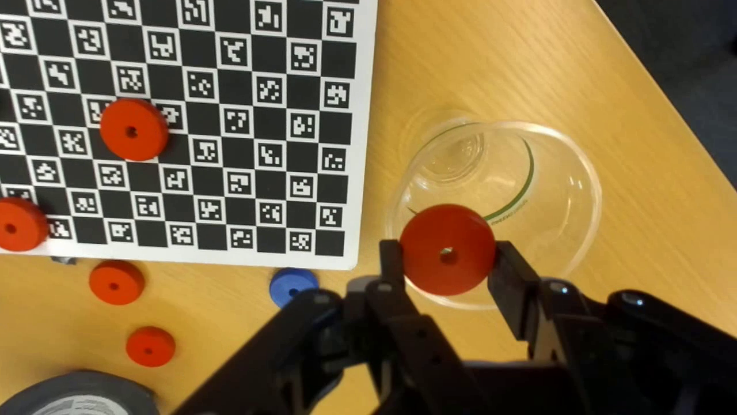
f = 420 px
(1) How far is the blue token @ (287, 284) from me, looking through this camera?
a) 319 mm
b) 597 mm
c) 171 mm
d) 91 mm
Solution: a)
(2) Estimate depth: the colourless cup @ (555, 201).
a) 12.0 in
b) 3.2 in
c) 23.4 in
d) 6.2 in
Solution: a)
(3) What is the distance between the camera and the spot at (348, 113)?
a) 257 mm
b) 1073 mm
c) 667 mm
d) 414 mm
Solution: a)
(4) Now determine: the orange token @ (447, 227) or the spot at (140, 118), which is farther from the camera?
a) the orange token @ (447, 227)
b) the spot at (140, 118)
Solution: b)
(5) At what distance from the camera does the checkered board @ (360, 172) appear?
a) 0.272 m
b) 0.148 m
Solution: a)
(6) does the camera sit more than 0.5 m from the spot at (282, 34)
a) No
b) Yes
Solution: a)
